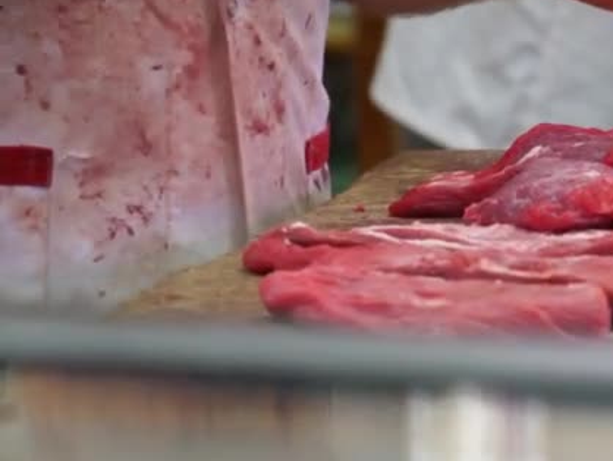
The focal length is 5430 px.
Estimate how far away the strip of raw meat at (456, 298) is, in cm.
305.1
